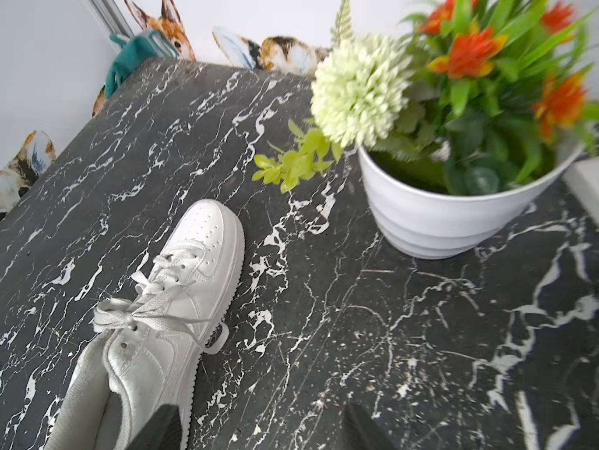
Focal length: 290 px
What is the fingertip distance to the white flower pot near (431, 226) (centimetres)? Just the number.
17.4
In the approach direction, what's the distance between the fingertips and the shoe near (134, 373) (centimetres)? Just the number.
9.6
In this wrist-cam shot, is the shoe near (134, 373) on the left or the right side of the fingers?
left
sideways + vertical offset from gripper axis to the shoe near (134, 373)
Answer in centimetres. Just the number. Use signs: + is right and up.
-9.6, -8.8
